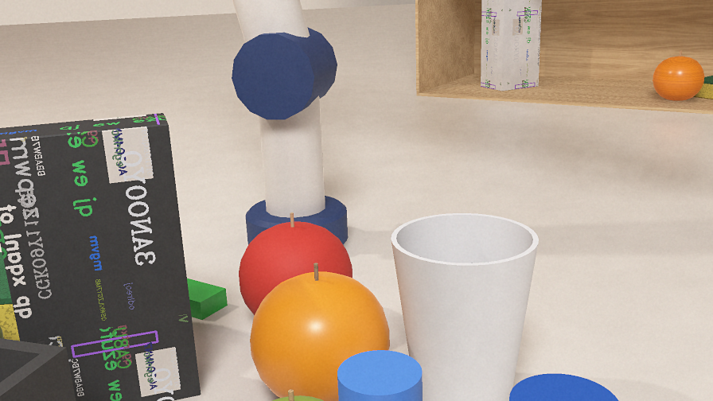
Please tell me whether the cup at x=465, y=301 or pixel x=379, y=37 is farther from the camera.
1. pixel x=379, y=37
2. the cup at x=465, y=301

1

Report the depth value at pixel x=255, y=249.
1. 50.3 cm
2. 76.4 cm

1

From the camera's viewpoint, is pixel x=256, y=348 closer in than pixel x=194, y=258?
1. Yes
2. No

1

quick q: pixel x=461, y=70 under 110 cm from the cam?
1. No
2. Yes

1

